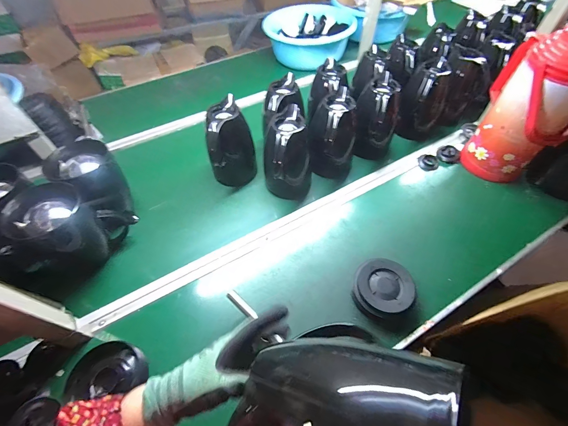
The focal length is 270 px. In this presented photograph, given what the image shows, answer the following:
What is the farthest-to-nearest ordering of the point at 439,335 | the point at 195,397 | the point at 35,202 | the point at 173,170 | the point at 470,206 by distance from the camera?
the point at 173,170 → the point at 470,206 → the point at 439,335 → the point at 35,202 → the point at 195,397

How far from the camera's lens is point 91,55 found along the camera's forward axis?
1785 millimetres

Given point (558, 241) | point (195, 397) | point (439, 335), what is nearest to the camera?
point (195, 397)

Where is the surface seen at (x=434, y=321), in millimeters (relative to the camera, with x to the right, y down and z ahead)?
(293, 211, 535)

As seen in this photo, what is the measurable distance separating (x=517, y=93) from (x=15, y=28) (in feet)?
8.730

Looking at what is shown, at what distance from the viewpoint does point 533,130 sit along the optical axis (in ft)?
1.944

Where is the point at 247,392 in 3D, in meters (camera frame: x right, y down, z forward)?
(-0.037, 0.182, 0.278)

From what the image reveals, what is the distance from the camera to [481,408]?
837 mm

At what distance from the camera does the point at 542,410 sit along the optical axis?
751 millimetres

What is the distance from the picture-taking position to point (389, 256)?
63.4 cm

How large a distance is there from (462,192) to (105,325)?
90.0cm

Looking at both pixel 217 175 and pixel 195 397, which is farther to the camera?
pixel 217 175

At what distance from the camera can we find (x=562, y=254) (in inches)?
39.30

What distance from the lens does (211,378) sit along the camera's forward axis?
0.996 ft

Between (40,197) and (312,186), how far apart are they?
57.6 cm

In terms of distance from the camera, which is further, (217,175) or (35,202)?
(217,175)

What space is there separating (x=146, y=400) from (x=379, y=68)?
84.6cm

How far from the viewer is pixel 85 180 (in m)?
0.555

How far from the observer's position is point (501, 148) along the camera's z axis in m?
0.671

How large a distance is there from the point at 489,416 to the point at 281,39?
1.454m

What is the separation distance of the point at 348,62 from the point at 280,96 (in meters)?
0.627

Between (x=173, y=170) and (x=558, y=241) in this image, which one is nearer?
(x=173, y=170)

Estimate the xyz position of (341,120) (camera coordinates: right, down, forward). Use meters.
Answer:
(0.131, -0.209, 0.622)
